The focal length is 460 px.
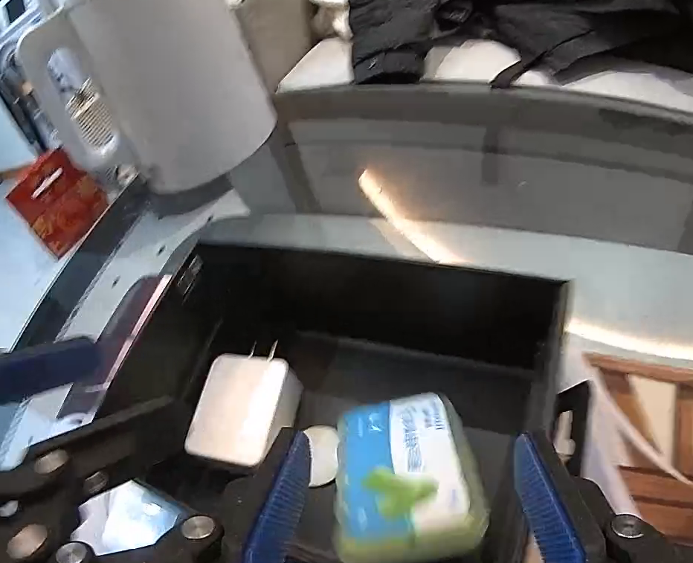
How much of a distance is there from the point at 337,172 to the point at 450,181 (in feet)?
0.301

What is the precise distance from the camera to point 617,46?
1.663ft

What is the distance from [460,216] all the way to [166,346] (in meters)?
0.198

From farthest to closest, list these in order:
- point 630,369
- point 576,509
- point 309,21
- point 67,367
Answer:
point 309,21
point 630,369
point 67,367
point 576,509

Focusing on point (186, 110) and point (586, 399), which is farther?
point (186, 110)

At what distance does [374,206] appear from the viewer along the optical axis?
1.049 ft

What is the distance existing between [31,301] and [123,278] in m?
1.199

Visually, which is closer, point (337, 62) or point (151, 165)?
point (151, 165)

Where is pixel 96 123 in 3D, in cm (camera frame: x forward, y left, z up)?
(89.0, 58.1, 36.7)

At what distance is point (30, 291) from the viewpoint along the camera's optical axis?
1.254m

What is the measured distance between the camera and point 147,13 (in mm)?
284

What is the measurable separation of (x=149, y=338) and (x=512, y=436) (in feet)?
0.555

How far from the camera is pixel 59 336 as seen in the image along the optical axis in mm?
326

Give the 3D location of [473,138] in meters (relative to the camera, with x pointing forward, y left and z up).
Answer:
(0.353, -0.100, 0.119)

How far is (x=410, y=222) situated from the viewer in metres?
0.301

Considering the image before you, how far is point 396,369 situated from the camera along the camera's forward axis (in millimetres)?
222

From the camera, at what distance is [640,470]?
15.9 centimetres
